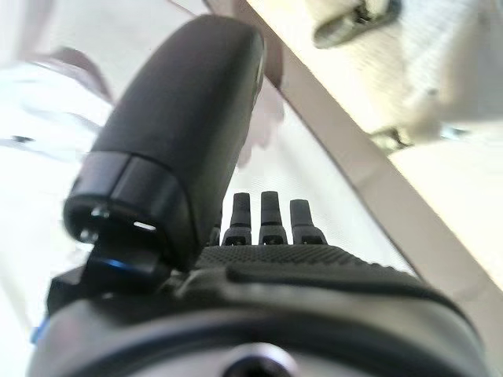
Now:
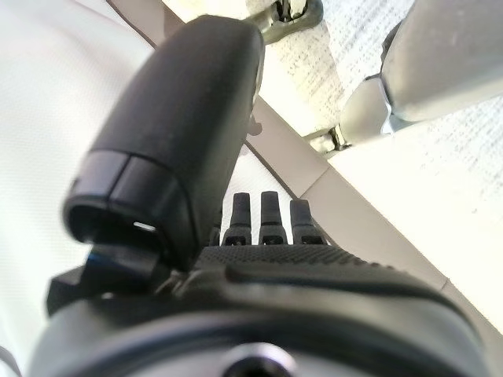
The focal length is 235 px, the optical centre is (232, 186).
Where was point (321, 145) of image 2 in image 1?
[384, 143]
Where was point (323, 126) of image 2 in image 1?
[388, 123]
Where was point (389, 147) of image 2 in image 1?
[458, 150]
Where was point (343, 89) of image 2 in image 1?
[414, 88]
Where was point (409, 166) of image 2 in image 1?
[477, 173]
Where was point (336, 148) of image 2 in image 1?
[399, 147]
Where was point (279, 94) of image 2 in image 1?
[346, 90]
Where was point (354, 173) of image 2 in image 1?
[416, 174]
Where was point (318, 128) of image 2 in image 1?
[384, 125]
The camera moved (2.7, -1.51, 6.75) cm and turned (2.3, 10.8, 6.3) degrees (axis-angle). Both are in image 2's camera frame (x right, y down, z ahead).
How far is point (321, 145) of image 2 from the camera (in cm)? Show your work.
Same point in image 1: (384, 143)
Lens distortion: small
With the camera's turn undone = (384, 143) rotated by (-2.3, -10.8, -6.3) degrees = (322, 144)
Shift in x = 322 − 321 = 1 px, too small to triangulate
Estimated depth ≈ 51.6 cm
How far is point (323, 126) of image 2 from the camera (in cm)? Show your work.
Same point in image 1: (388, 123)
Lens distortion: small
With the camera's turn undone = (388, 123) rotated by (-2.3, -10.8, -6.3) degrees = (323, 126)
Shift in x = 323 − 323 = 0 px, too small to triangulate
Estimated depth ≈ 54.2 cm
